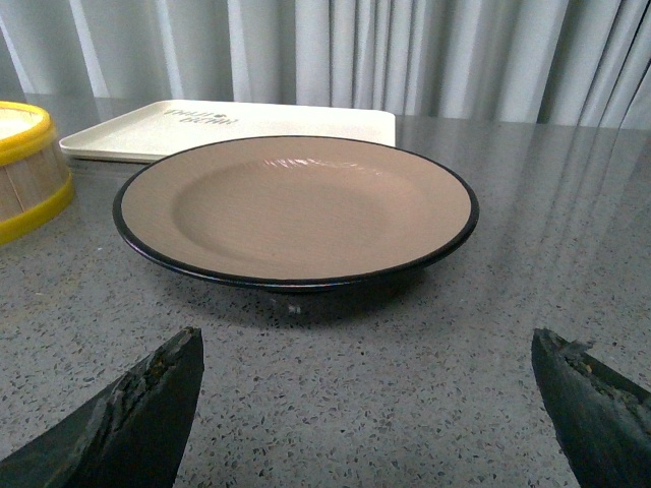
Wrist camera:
real distance the beige plate near <294, 208> to the cream tray near <143, 127> (cm) = 38.7
camera-to-cream tray near <143, 127> distance (cm) = 57.1
the beige plate near <294, 208> range from camera (cm) = 29.9
